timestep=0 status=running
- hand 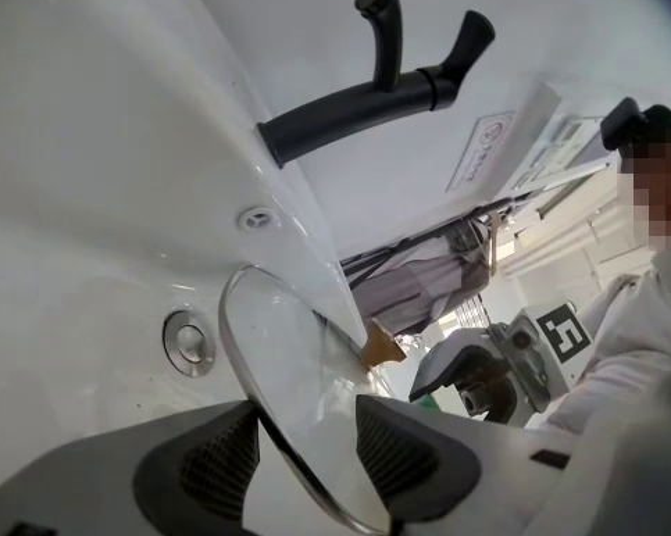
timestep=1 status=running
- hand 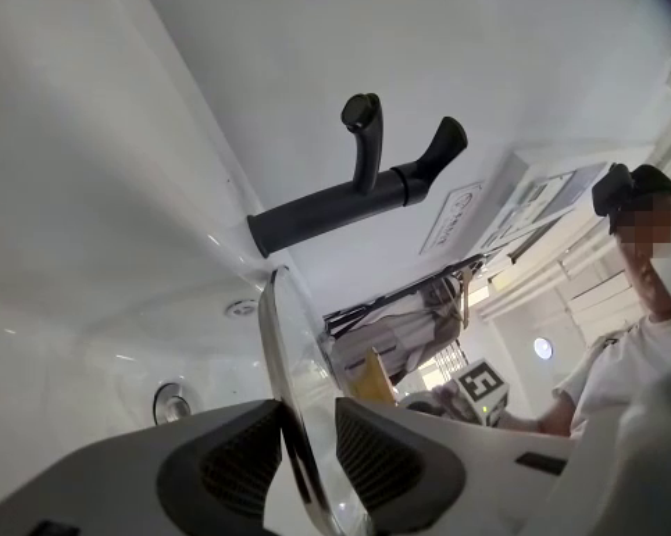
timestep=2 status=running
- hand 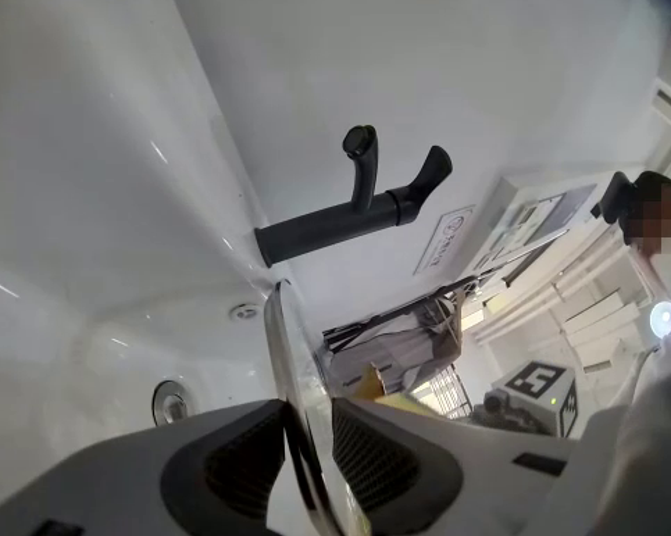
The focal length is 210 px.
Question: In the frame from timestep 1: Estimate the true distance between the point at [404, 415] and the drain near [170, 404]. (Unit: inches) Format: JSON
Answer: {"result_in": 7.7}

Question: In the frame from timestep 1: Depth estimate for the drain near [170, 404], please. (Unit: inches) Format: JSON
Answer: {"result_in": 5.1}

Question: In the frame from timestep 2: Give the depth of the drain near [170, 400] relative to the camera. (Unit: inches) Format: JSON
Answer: {"result_in": 5.3}

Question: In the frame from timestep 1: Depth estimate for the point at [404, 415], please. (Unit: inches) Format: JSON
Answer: {"result_in": 2.9}

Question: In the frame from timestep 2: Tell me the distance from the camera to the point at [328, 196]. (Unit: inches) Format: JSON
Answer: {"result_in": 11.9}

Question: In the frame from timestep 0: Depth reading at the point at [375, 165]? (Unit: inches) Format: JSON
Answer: {"result_in": 14.9}

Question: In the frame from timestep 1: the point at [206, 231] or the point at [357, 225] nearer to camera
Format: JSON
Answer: {"result": "point at [206, 231]"}

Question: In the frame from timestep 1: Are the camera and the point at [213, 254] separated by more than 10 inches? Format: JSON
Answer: {"result": false}

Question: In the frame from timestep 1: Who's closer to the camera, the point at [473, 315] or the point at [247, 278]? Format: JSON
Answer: {"result": "point at [247, 278]"}

